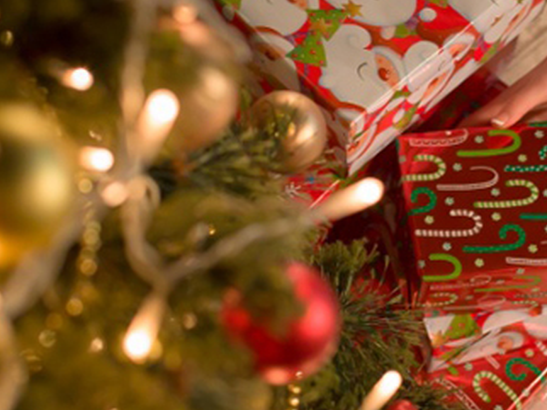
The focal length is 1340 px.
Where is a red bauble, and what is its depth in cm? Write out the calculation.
Pixel: (296, 334)
Endpoints: (255, 354), (337, 296)
Apparent size = sqrt((337 - 255)^2 + (354 - 296)^2) = 100 px
Actual size ≈ 5.2 cm
Distance = focal length * actual size / apparent size = 1340 * 5.2 / 100 = 69.7 cm
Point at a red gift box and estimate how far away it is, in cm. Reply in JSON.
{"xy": [512, 216], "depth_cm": 100.1}
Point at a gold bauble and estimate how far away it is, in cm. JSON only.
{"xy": [5, 184], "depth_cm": 59.7}
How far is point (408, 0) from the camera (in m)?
1.025
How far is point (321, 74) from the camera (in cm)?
99.4
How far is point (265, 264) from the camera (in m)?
0.669
